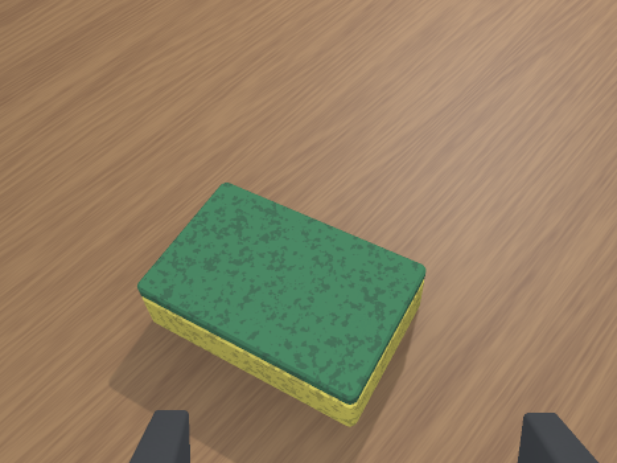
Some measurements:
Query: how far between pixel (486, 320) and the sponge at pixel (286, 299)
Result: Approx. 8.3 centimeters
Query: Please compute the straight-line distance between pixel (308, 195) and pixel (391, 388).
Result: Approx. 10.2 centimeters
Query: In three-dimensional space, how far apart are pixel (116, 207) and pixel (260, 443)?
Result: Approx. 13.5 centimeters
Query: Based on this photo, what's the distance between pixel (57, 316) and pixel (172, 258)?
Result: Approx. 6.1 centimeters
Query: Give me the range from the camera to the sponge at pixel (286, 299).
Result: Approx. 23.6 centimeters
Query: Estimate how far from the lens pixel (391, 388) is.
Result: Approx. 24.2 centimeters
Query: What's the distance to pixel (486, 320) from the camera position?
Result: Approx. 25.8 centimeters
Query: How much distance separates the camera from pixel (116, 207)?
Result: Approx. 30.3 centimeters
